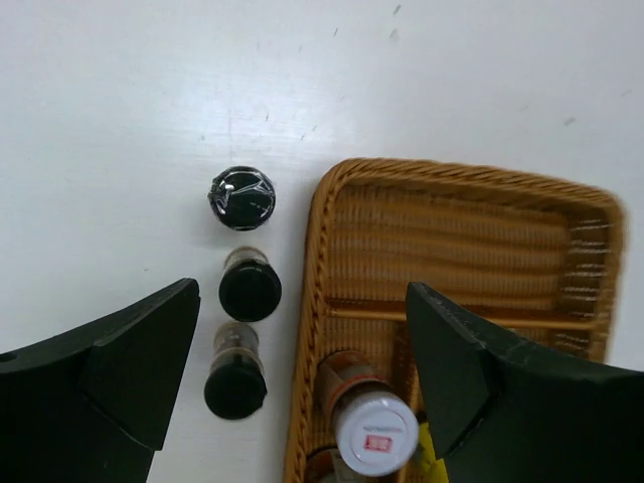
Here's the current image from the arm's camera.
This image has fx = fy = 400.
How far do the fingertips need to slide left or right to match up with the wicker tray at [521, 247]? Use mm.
right 215
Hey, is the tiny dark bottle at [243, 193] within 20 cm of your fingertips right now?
yes
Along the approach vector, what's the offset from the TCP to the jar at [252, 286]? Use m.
0.059
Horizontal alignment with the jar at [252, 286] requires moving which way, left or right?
left
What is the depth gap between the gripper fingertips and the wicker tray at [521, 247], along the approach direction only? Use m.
0.172
